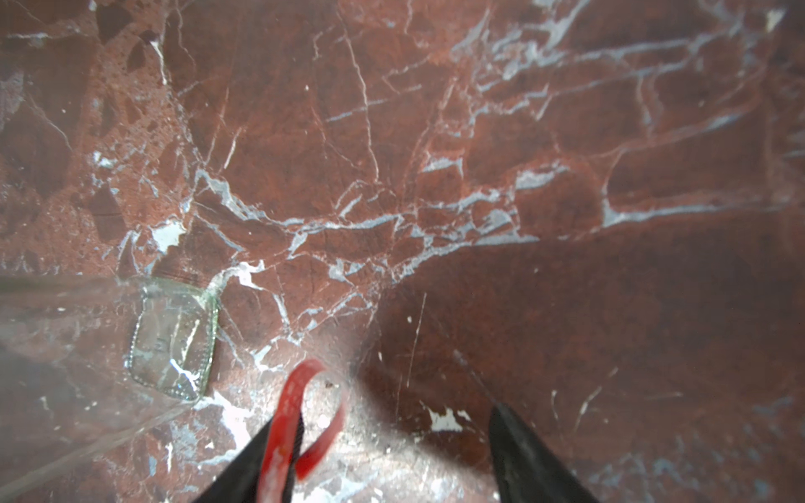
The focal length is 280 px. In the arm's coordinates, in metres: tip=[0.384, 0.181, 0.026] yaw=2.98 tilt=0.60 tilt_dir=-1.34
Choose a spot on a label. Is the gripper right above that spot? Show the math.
Label: pixel (287, 413)
Where the gripper would land: (406, 394)
Offset right in the picture: about -0.029 m
Offset up in the picture: about 0.004 m
Picture right, in the arm's axes = (cos(yaw), sin(yaw)) = (cos(2.98), sin(2.98)) = (-0.987, 0.161)
Picture up, in the arm's axes = (-sin(yaw), cos(yaw)) = (-0.161, -0.987)
Move = offset right * picture right + offset up * picture up = -0.029 * (-0.987, 0.161) + 0.004 * (-0.161, -0.987) = (0.028, -0.009) m
Target = tip + move = (0.384, 0.181) + (0.028, -0.009) = (0.412, 0.172) m
Distance to move = sqrt(0.028^2 + (-0.009)^2) = 0.029 m
Lined up (within 0.02 m)? 0.029 >= 0.02, so no
